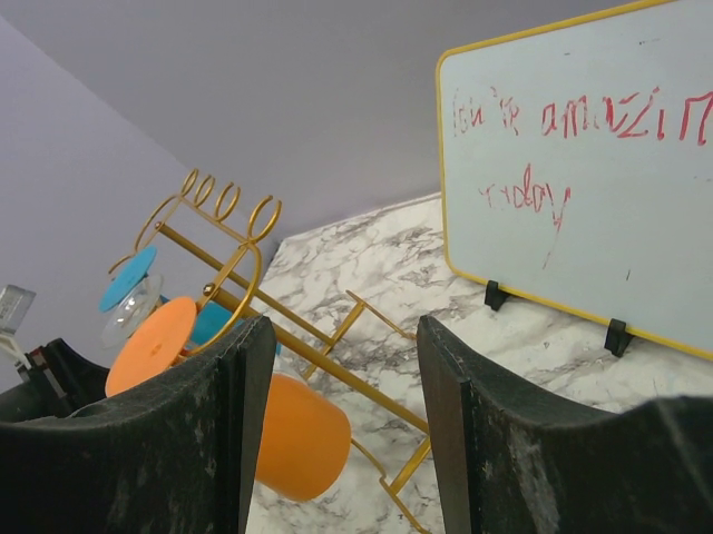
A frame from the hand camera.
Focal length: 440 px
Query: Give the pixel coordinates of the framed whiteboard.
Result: (579, 167)
